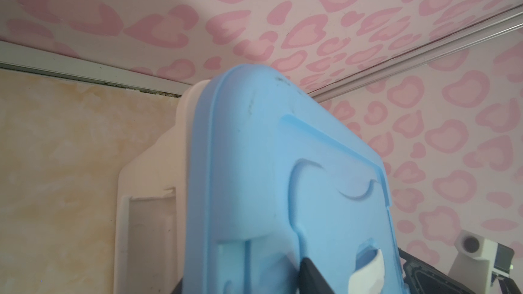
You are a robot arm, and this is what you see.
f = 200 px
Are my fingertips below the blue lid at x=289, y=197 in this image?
yes
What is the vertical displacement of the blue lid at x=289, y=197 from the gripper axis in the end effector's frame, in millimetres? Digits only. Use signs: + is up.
+25
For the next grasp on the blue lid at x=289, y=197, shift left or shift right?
right
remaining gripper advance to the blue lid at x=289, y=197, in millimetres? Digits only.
19
